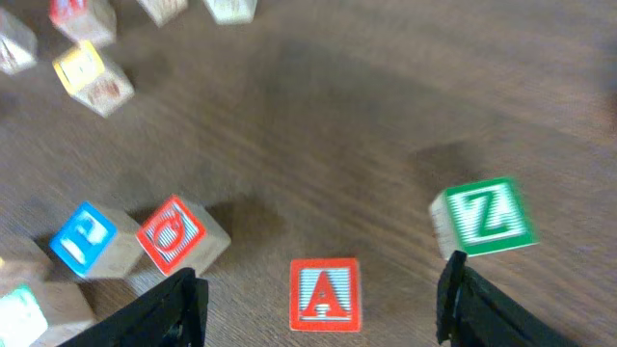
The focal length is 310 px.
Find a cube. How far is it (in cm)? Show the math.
Pixel: (483, 226)
Opposite edges: (434, 227), (523, 209)
Apparent span = √((523 − 434)² + (227 − 209)²) = 91 px
True span ≈ 4.1 cm
Depth = focal length × true span / apparent span = 310 × 4.1 / 91 = 14.0 cm
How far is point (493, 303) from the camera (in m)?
0.069
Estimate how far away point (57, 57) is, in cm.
27.1
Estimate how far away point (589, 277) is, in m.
0.146
